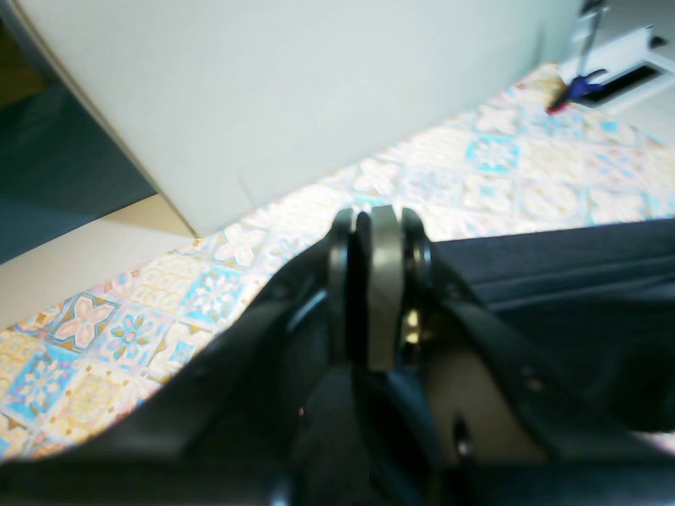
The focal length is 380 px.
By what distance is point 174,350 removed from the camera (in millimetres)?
534

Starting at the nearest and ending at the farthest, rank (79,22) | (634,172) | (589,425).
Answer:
(589,425) < (79,22) < (634,172)

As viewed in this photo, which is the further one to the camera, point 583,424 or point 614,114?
point 614,114

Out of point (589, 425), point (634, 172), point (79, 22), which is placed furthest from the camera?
point (634, 172)

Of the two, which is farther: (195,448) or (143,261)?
(143,261)

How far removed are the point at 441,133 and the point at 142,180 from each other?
1.872 ft

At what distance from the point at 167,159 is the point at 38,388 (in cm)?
35.6

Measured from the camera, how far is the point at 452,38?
556 millimetres

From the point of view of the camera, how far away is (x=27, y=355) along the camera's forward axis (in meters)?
0.594

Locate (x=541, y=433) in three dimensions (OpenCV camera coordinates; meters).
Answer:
(0.028, 0.025, 0.050)

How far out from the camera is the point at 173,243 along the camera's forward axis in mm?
654

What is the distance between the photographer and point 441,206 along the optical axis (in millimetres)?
577

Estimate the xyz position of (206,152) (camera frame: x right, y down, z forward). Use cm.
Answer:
(-17.7, -13.7, 54.6)

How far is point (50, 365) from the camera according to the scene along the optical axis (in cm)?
57.1

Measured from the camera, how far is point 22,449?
50.6 centimetres

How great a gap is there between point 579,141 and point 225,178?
0.562 metres

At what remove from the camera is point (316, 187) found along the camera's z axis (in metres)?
0.657

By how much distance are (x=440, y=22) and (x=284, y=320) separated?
1.940 ft

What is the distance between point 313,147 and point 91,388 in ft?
1.477

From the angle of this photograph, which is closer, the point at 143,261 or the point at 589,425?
the point at 589,425

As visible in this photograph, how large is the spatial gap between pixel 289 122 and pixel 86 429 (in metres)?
0.473

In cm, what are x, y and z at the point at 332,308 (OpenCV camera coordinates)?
(-0.1, 1.3, 9.1)

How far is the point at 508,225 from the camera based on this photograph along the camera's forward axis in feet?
1.730
